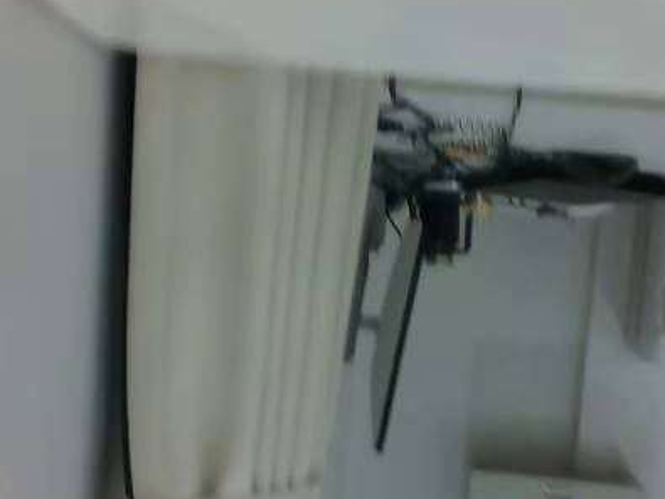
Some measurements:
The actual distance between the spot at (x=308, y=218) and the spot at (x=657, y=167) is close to 97.0 cm.
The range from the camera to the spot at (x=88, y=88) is 71.7 cm.
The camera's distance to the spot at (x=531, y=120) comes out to 131.7 cm.
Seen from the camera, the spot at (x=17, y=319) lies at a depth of 63.2 cm.
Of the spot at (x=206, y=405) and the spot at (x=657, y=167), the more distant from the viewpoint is the spot at (x=657, y=167).
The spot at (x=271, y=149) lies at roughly 76.2 cm from the camera.
